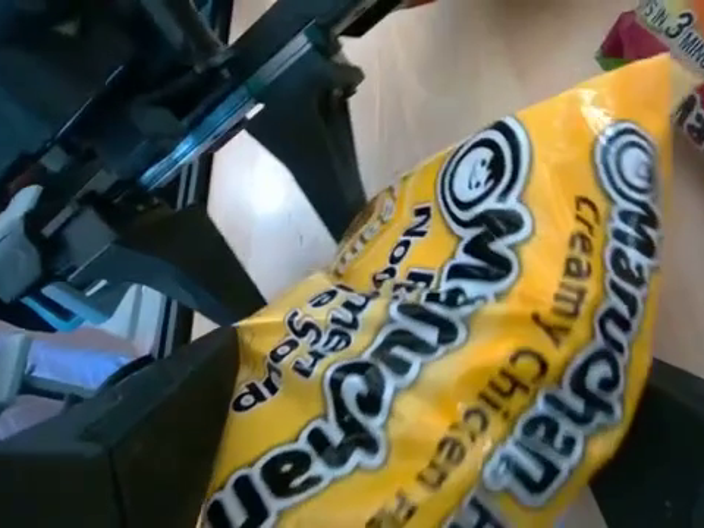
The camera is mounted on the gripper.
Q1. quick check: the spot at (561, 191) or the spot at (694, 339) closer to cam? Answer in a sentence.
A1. For the spot at (561, 191) versus the spot at (694, 339), closer to the camera is the spot at (561, 191).

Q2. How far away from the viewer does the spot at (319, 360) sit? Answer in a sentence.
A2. The distance from the camera to the spot at (319, 360) is 0.081 meters.

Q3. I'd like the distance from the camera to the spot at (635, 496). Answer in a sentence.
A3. The camera sees the spot at (635, 496) at a depth of 0.077 meters.

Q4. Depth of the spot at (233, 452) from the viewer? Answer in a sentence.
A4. Looking through the camera, the spot at (233, 452) is about 0.081 meters away.

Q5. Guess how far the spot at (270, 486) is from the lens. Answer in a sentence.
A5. In this image, the depth of the spot at (270, 486) is roughly 0.073 meters.

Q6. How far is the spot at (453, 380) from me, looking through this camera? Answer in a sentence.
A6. The z-distance from the camera to the spot at (453, 380) is 0.068 meters.

